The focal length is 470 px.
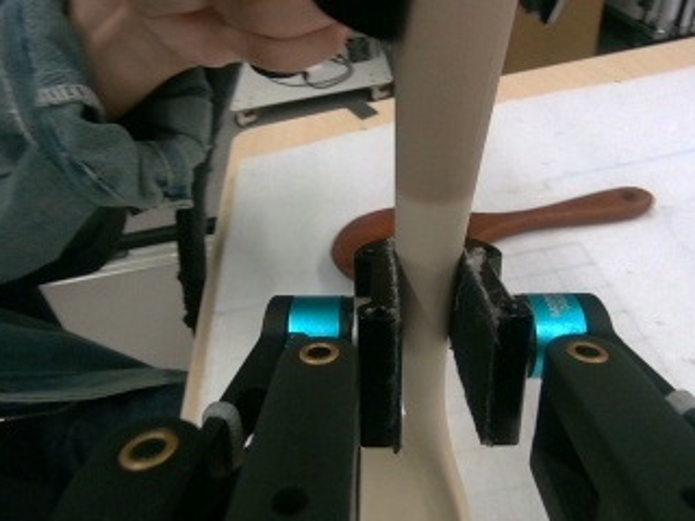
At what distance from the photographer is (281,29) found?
165 mm

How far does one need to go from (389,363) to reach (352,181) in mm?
328

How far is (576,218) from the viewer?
11.75 inches

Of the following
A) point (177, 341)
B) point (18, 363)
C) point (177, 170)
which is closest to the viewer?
point (177, 170)

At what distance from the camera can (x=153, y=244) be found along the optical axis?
1.54 metres

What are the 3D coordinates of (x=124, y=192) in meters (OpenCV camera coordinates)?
(-0.108, -0.033, 0.236)

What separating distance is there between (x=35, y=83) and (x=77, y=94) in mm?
17

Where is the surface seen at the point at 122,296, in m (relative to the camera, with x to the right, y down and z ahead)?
(-0.640, 0.103, 1.390)

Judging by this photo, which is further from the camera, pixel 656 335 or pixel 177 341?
pixel 177 341

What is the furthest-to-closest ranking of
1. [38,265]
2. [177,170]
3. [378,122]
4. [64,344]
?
[378,122] → [64,344] → [38,265] → [177,170]

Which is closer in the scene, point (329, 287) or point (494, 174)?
point (329, 287)

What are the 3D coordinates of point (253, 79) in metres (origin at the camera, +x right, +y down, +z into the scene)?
(-0.417, -0.811, 2.132)

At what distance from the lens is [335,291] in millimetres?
305

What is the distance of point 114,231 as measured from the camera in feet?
1.22

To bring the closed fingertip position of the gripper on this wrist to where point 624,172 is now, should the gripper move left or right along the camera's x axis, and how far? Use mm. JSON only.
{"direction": "right", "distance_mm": 190}

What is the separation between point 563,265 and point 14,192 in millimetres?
308

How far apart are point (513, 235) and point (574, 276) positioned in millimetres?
51

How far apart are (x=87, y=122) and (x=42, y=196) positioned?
0.07m

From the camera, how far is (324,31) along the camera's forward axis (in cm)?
16.9

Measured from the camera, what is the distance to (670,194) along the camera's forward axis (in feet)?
1.02

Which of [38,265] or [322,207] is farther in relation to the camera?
[322,207]

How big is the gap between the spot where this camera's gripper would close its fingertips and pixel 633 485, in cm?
6.9

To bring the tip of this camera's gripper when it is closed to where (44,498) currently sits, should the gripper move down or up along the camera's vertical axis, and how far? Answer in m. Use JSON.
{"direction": "down", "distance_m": 0.129}

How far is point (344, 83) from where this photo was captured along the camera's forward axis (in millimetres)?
1911

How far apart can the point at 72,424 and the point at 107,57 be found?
10.01 inches

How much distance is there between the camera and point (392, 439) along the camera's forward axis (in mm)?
81

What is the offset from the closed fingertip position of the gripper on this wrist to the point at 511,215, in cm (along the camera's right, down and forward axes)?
(9.2, -3.6, 19.3)
